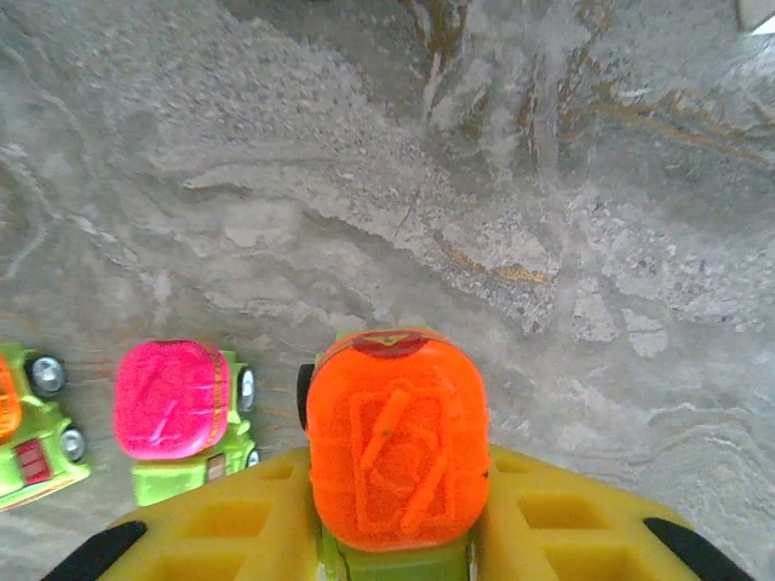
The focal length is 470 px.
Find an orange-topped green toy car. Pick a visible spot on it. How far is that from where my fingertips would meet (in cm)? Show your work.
Where the fingertips would meet: at (394, 469), depth ≈ 9.3 cm
Orange-topped green toy car: at (41, 444), depth ≈ 13.2 cm
Forward = object depth − fingertip depth = 13.2 − 9.3 = 3.9 cm
Right of the fingertips ≈ -9.9 cm
Down from the fingertips ≈ 0.8 cm
Distance = √(forward² + right² + down²) = √(3.9² + (-9.9)² + 0.8²) = 10.7 cm
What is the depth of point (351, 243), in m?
0.148
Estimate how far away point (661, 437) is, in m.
0.145
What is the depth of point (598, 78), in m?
0.149
